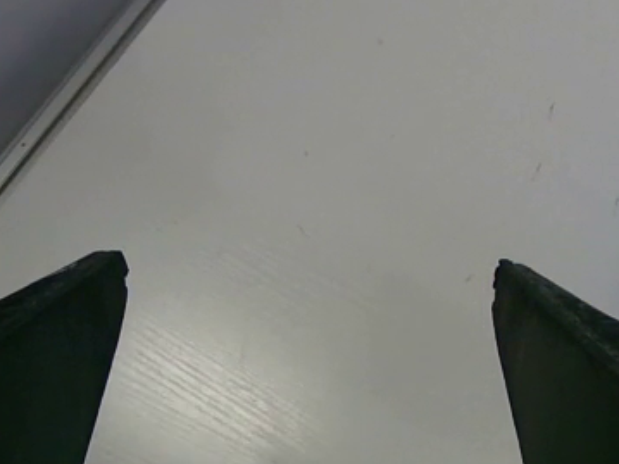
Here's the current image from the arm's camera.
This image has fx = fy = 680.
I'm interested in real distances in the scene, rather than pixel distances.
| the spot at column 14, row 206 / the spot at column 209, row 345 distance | 152 mm. |
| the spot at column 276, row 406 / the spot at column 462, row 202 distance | 187 mm. |
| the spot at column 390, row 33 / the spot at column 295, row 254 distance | 193 mm. |
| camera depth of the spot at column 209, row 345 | 417 mm. |
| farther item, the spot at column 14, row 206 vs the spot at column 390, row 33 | The spot at column 390, row 33. |
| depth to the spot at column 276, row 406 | 409 mm. |
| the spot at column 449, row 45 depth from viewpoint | 514 mm. |
